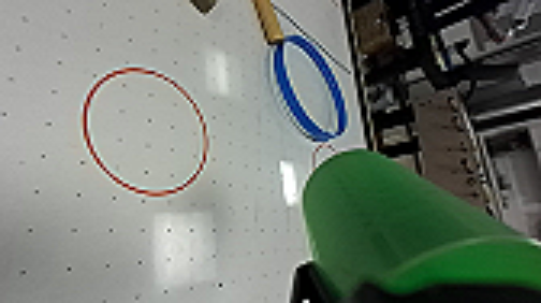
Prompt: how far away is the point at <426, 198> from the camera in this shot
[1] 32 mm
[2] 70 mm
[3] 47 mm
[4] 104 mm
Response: 4

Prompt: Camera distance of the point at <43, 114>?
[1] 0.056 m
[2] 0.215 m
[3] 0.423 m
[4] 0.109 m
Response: 2

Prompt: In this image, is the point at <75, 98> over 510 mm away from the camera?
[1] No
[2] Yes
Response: 1

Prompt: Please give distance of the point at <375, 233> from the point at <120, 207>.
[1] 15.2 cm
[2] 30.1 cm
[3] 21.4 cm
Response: 3

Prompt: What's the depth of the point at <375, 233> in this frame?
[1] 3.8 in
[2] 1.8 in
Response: 1

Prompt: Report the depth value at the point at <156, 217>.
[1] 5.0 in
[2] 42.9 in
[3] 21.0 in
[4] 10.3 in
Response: 4

